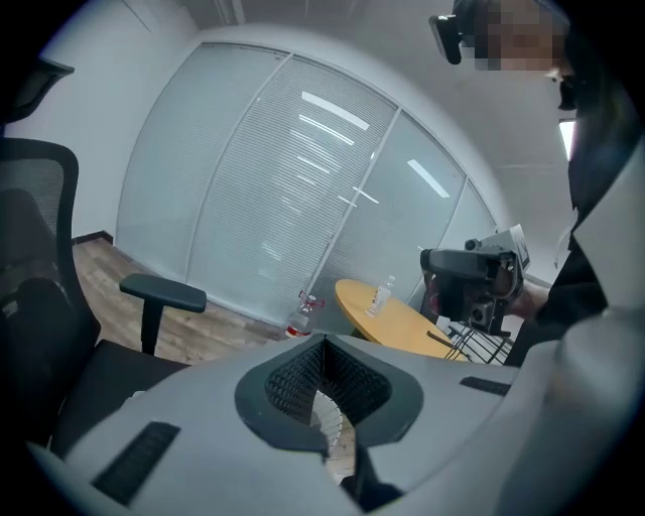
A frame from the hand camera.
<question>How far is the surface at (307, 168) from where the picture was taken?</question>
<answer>~1.079m</answer>
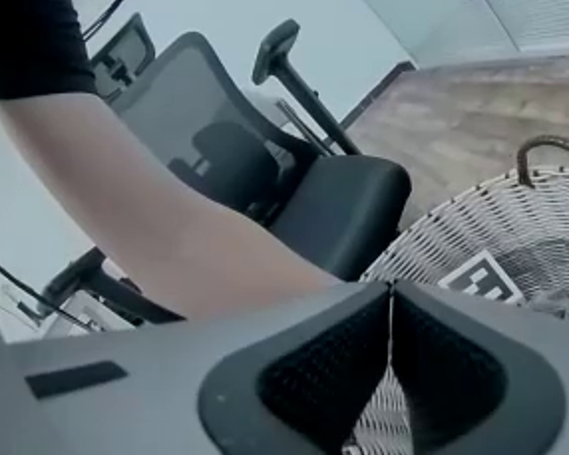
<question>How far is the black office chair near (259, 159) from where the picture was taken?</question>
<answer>~0.856m</answer>
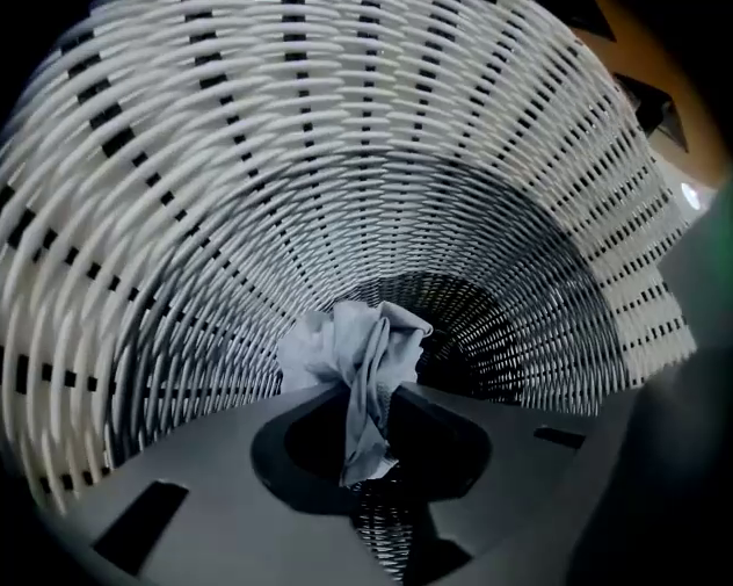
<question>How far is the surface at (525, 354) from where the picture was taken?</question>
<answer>~0.204m</answer>
